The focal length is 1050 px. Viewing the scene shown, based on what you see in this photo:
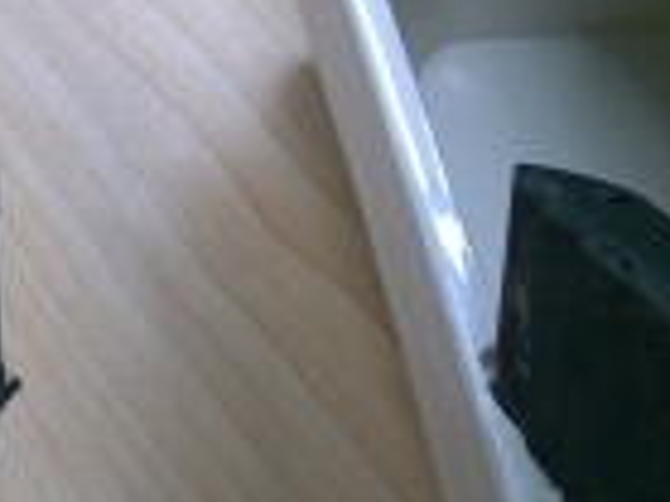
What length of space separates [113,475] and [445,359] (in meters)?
0.070

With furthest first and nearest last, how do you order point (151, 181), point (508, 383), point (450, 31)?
point (450, 31)
point (151, 181)
point (508, 383)

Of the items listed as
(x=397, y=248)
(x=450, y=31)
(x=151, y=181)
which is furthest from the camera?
(x=450, y=31)

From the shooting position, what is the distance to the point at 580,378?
3.63 inches

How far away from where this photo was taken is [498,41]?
0.234 meters

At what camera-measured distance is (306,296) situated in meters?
0.201

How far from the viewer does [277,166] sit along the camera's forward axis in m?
0.210

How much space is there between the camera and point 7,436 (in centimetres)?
17.3

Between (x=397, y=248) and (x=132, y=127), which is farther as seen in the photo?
(x=132, y=127)

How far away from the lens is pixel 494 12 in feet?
0.739

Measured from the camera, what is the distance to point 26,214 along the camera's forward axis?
18.8cm

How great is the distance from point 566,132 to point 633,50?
3.0 cm

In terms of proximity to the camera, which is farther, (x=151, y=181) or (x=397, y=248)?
(x=151, y=181)

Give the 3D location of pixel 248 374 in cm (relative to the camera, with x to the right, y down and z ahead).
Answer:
(-1.6, 2.2, 19.2)

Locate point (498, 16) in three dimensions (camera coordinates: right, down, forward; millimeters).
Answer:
(34, -50, 227)

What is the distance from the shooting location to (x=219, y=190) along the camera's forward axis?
0.667ft

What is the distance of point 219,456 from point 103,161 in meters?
0.059

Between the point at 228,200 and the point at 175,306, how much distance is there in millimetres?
25

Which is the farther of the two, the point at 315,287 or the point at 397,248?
the point at 315,287

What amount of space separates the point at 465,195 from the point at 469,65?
0.101ft

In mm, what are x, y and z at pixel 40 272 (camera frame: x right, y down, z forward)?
(-53, 4, 185)

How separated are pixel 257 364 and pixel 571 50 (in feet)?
0.339

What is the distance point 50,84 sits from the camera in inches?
7.85
